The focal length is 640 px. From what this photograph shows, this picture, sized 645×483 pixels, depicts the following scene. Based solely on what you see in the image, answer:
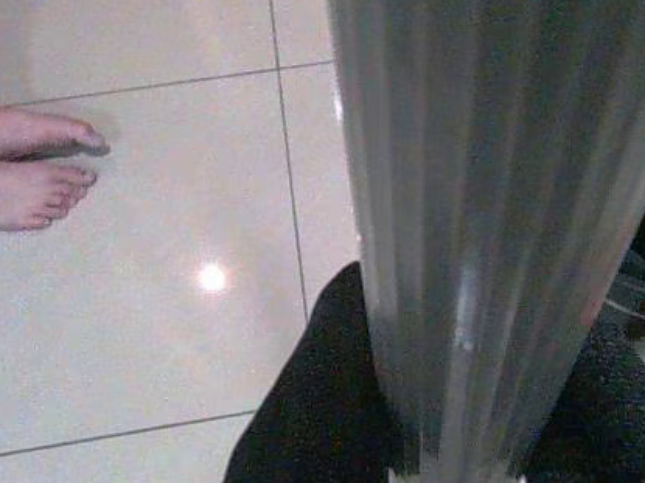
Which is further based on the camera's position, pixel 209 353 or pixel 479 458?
pixel 209 353

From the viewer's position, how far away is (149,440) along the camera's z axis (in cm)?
76.6

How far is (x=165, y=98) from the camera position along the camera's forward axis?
1.050 m

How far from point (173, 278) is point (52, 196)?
22.3 cm

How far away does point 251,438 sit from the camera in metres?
0.065

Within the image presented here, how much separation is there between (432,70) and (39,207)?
975mm

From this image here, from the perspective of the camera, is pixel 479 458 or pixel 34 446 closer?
pixel 479 458

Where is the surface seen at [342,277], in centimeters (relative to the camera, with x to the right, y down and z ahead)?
(0.3, 0.5, 8.4)

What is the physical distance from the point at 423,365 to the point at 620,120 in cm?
2.8

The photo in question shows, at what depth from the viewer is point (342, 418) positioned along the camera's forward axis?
6.4 centimetres

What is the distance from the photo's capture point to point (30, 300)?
0.887 metres

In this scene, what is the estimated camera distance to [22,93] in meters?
1.087

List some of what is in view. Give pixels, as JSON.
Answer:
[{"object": "pole", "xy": [499, 190]}]

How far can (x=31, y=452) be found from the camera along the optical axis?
77.8 centimetres

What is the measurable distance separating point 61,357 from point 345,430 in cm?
85.1

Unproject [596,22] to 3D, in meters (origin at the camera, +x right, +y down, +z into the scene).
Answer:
(0.021, -0.017, 0.046)

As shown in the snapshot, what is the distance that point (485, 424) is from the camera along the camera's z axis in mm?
63

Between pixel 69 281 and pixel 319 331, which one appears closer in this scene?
pixel 319 331
